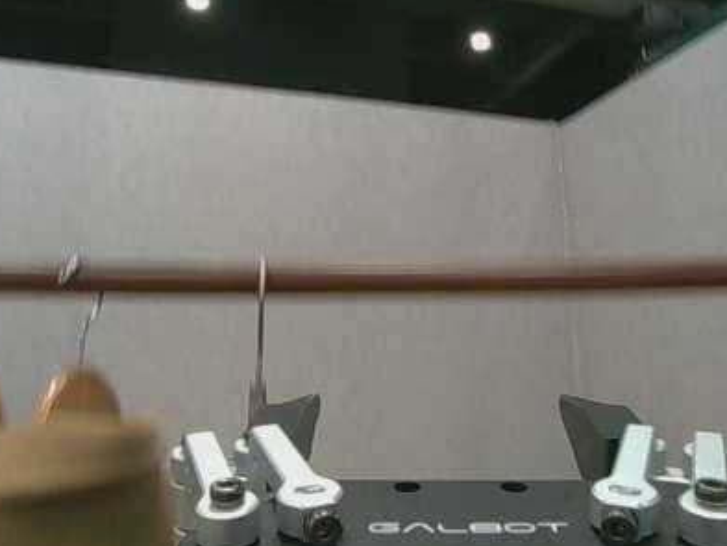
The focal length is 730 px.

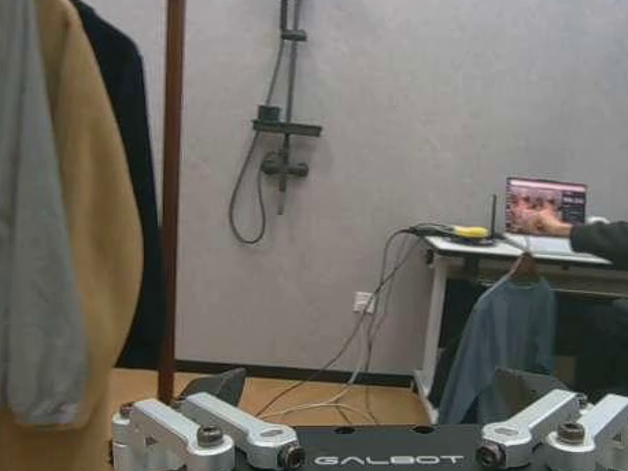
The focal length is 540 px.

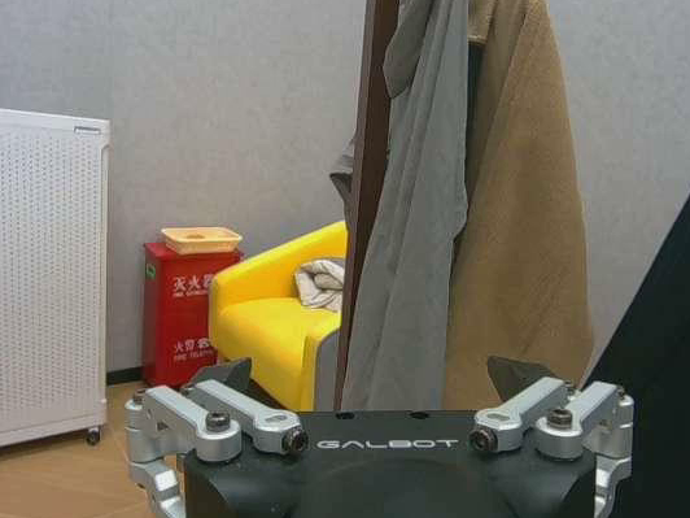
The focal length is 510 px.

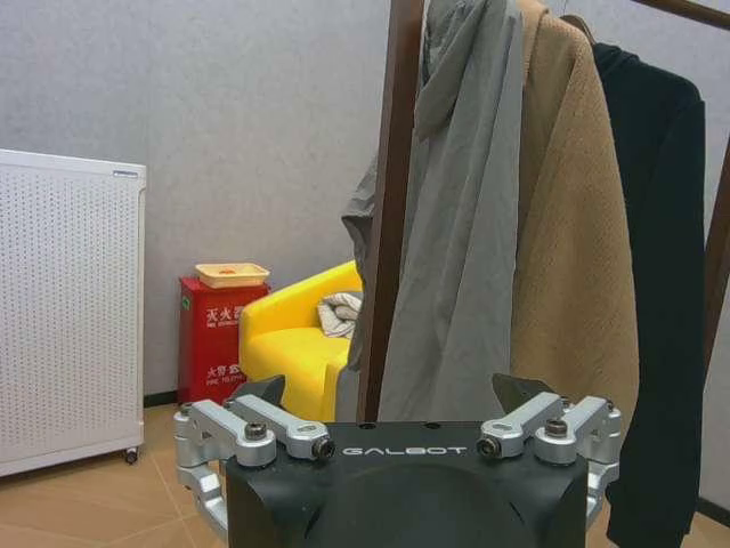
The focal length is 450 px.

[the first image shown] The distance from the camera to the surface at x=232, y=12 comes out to 17.8 ft.
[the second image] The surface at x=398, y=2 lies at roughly 7.2 ft from the camera.
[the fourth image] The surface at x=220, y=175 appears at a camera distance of 6.3 ft.
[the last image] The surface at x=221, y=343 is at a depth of 5.7 ft.
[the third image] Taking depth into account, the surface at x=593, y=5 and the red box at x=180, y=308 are 5.6 ft apart.
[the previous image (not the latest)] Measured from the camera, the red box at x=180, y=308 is 5.8 ft away.
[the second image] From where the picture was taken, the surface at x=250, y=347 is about 7.9 ft away.
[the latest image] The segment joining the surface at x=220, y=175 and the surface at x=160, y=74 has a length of 1.4 ft.
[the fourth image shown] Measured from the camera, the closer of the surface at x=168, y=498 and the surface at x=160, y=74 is the surface at x=168, y=498.
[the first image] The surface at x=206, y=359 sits 6.7 ft from the camera.
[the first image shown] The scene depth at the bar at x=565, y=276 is 1.6 ft.
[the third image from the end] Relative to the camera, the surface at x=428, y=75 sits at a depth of 7.3 ft.
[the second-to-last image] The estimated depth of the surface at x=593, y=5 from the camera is 5.4 ft.
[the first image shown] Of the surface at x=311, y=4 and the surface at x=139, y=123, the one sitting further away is the surface at x=311, y=4.
